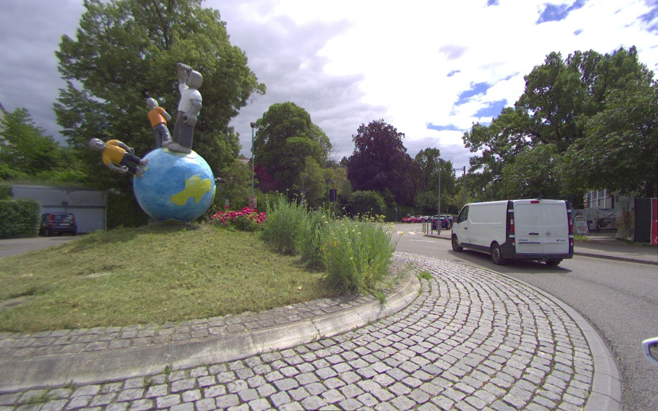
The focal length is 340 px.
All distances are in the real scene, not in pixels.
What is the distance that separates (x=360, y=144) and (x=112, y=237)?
6926cm

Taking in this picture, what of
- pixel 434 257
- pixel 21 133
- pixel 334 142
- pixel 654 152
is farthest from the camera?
pixel 334 142

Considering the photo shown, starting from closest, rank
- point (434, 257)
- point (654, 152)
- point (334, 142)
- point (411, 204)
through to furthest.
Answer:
1. point (434, 257)
2. point (654, 152)
3. point (334, 142)
4. point (411, 204)

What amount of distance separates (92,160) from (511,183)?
113 ft

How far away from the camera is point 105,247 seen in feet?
20.1

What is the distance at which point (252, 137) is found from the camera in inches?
1783

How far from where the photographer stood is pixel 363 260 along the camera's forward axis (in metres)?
6.05

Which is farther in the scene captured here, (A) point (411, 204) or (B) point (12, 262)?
(A) point (411, 204)

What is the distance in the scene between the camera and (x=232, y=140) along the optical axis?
103ft

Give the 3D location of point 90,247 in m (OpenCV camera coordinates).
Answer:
(-4.40, 0.69, 6.17)

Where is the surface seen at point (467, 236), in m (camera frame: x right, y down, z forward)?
(5.02, 1.03, 12.48)

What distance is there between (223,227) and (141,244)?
217 centimetres

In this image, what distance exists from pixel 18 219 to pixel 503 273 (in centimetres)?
2486

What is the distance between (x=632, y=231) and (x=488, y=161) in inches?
1005

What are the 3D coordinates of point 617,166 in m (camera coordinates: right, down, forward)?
(12.48, -1.76, 14.74)

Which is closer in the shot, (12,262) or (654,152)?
(12,262)

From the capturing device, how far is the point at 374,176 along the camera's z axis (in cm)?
6720

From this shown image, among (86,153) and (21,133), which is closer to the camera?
(86,153)

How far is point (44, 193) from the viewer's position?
24.6 metres

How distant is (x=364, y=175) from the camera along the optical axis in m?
73.7

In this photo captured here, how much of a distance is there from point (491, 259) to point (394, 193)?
60977mm

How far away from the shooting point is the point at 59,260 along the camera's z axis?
18.3 feet

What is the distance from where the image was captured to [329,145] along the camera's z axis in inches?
1940
